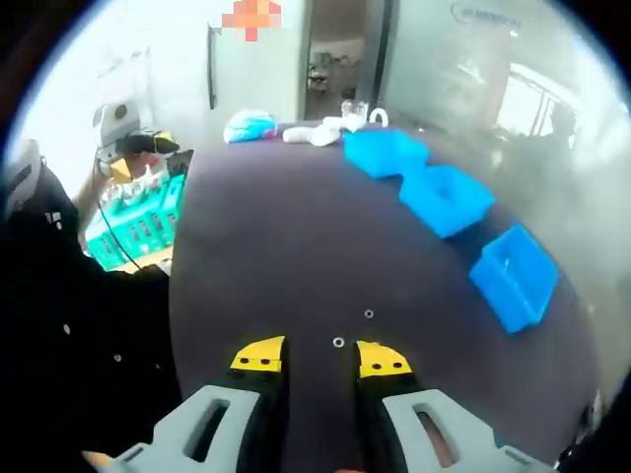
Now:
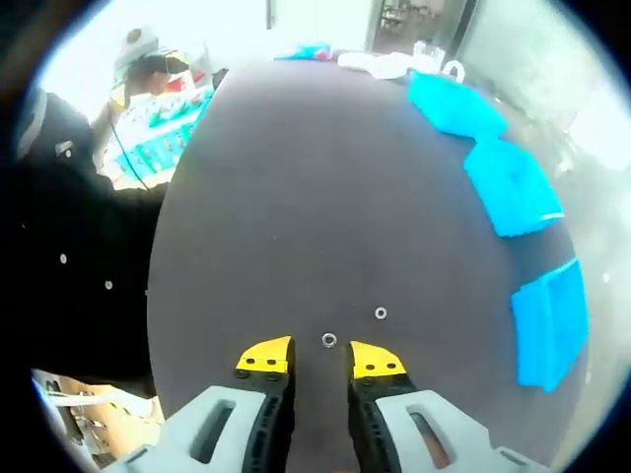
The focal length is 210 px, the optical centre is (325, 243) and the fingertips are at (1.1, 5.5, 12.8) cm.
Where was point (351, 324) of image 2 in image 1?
[351, 327]
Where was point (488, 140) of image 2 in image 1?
[416, 171]
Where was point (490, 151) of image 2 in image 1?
[419, 179]
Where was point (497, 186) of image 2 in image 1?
[431, 203]
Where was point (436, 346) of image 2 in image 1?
[422, 328]
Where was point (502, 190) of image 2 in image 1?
[436, 205]
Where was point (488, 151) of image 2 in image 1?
[417, 179]
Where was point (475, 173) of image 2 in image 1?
[410, 200]
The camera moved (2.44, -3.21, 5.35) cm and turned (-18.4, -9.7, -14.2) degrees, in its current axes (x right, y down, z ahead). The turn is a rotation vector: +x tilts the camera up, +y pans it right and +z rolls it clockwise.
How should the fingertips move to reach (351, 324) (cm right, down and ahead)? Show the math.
Match in image 1: (351, 327)
Lens distortion: small
Without the rotation = (351, 327) rotated by (18.4, 9.7, 14.2) degrees = (372, 265)
Parallax in y = 265 − 324 = -59 px
Pixels from centre = 265 − 243 = 22 px
Depth = (focal length × move down − pixels from centre × move ahead) ÷ parallax = (210 × (-3.21) − 22 × 5.35) ÷ (-59) = (-674.1 − 117.7) ÷ (-59) = -791.8 ÷ (-59) = 13.4 cm
Right of the camera ≈ 1.7 cm
Down from the camera ≈ 5.5 cm
Offset = (right, down, depth) − fingertips = (1.7, 5.5, 13.4) − (1.1, 5.5, 12.8) = (0.6, 0.0, 0.6) cm
Between the fingers? maybe
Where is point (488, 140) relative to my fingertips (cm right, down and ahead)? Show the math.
Match in image 1: (416, 171)
Lens distortion: too large to triangulate
Depth by eye ≈ 16.1 cm
Right of the camera ≈ 18.4 cm
Down from the camera ≈ -11.7 cm
Offset = (right, down, depth) − fingertips = (18.4, -11.7, 16.1) − (1.1, 5.5, 12.8) = (17.3, -17.2, 3.3) cm
Between the fingers? no
